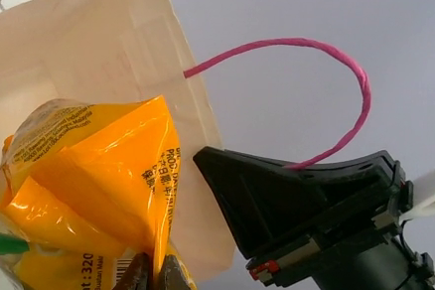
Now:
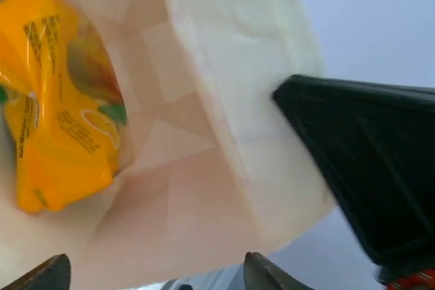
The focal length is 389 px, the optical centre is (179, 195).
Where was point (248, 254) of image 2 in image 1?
on the gripper
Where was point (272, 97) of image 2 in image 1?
moved
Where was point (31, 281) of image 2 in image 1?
on the gripper
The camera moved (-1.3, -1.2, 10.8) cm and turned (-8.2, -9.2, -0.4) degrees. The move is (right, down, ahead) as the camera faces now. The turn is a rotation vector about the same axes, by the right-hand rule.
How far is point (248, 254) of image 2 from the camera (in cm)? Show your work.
In image 1: it moves with the camera, so can't triangulate
Depth by eye ~ 14.5 cm
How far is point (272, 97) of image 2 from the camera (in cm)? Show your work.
In image 1: it moved, so can't triangulate
Depth by eye ~ 16.8 cm
